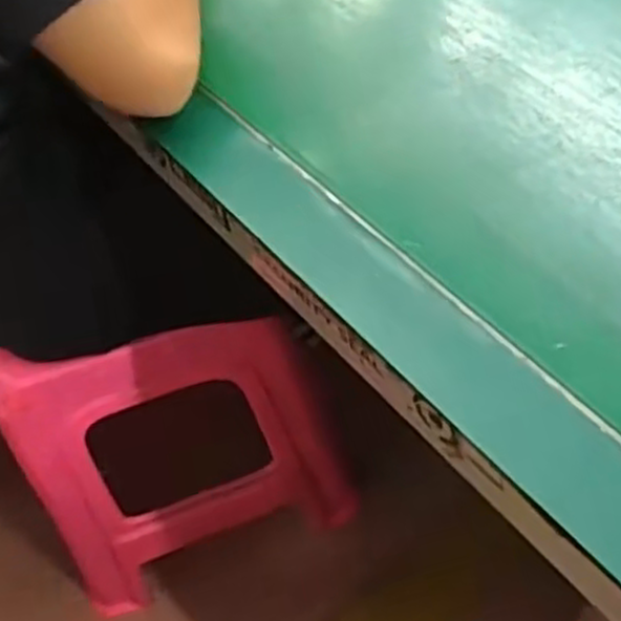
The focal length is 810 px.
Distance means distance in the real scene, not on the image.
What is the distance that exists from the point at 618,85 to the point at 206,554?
2.718 ft

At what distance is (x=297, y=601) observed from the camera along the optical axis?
3.778 ft

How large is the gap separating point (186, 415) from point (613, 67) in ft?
1.930

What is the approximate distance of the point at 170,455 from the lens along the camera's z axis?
95.3cm

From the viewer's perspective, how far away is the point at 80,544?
102.7 centimetres

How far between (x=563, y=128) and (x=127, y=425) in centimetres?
58.1

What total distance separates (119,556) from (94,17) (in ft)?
2.411

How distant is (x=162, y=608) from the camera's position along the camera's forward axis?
3.904ft

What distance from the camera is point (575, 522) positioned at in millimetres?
363

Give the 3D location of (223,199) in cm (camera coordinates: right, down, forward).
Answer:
(-5.1, -6.9, 50.0)

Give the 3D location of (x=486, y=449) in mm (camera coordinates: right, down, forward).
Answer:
(87, 66, 391)

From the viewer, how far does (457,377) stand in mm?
407

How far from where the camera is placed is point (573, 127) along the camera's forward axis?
52.0 cm

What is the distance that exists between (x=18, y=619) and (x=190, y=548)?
0.253m

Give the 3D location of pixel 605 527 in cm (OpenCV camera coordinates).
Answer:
(13.3, 9.6, 35.7)

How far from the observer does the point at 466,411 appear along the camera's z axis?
1.313ft

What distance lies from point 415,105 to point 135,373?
429mm

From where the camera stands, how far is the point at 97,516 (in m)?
0.987
